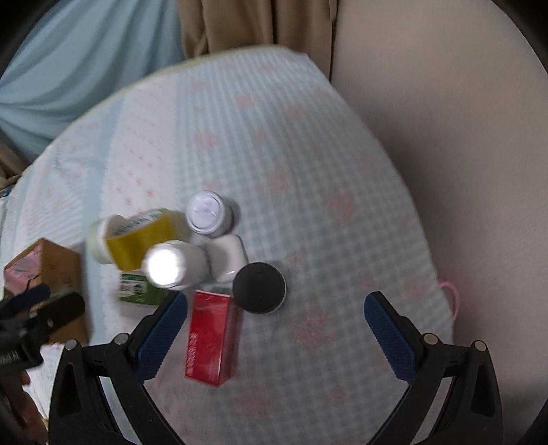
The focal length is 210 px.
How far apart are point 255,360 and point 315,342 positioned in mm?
71

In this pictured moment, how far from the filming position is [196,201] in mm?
250

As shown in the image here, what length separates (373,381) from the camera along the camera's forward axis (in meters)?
0.190

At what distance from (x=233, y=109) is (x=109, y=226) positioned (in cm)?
27.7

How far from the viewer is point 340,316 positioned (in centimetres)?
22.0

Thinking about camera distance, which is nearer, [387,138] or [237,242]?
[237,242]

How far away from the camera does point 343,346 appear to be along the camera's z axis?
209 millimetres

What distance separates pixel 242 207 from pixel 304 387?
9.27 inches

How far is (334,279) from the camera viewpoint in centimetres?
23.4

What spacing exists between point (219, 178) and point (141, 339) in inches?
9.74

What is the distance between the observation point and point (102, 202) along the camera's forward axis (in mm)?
280

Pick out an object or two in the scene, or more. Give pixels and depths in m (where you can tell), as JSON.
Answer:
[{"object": "beige wall", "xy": [462, 137]}, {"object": "red box", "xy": [212, 338], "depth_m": 0.182}, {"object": "white case", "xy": [227, 258], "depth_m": 0.243}]

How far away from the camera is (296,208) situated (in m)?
0.264

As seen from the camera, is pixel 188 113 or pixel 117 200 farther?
pixel 188 113

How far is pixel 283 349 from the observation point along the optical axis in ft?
0.687

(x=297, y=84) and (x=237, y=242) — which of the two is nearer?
(x=237, y=242)

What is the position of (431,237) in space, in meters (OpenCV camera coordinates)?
(0.371, 0.012, 0.395)

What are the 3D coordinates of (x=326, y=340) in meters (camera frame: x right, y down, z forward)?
(0.059, 0.123, 0.212)
